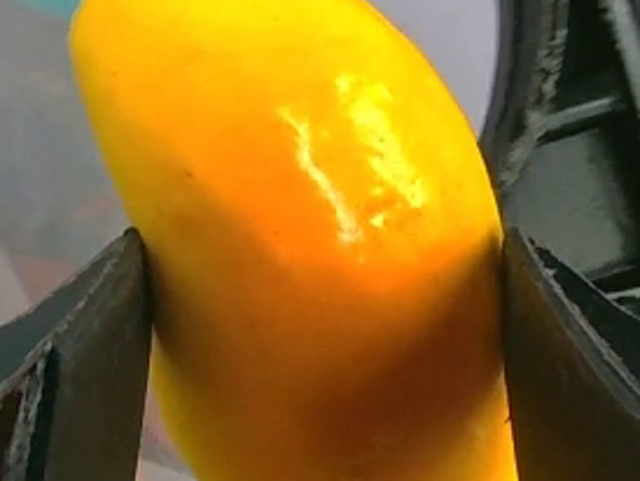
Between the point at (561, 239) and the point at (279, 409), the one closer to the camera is the point at (279, 409).
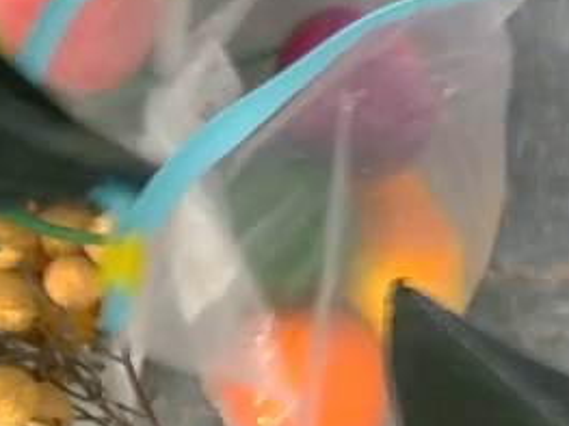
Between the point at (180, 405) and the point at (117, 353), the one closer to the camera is the point at (117, 353).
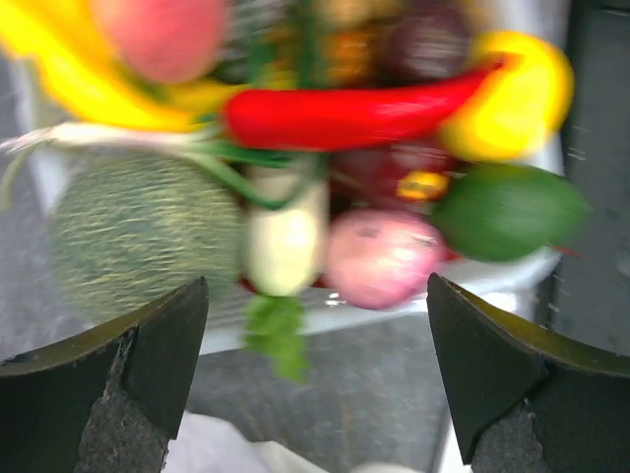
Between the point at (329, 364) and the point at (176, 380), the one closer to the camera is the point at (176, 380).
